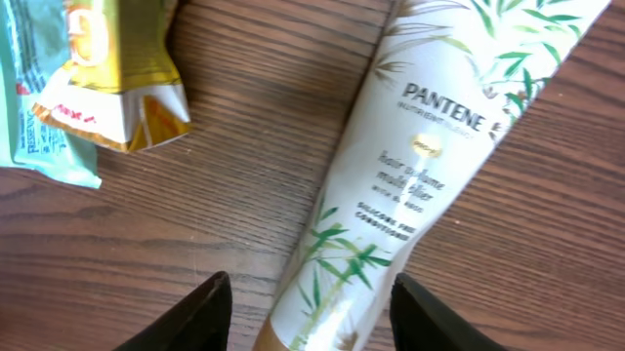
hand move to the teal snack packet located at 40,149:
12.5 centimetres to the left, 2.1 centimetres up and 6.4 centimetres forward.
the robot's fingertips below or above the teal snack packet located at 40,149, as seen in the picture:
Below.
